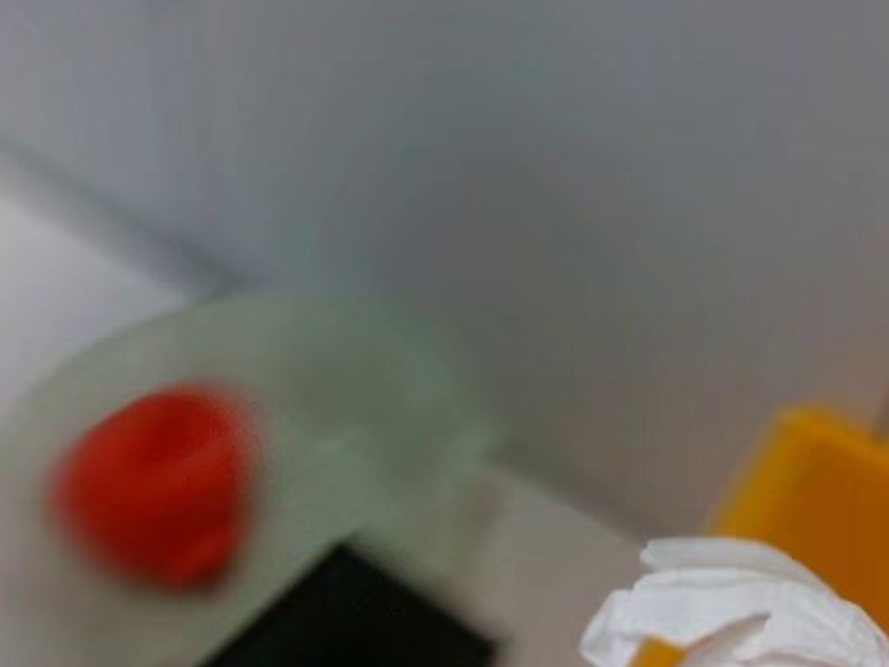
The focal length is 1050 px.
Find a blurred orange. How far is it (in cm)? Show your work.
Pixel: (155, 482)
Edges: (55, 476), (248, 495)
Size in the image = sqrt((248 - 55)^2 + (495 - 476)^2) = 194 px
True size: about 8.0 cm
Depth = focal length * true size / size in the image = 1050 * 8.0 / 194 = 43.3 cm
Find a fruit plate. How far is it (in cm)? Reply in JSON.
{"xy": [394, 394], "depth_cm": 53.1}
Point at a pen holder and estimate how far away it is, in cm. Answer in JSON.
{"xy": [350, 619], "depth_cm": 32.5}
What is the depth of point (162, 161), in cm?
59.9
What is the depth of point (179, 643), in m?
0.444
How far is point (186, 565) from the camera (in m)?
0.447
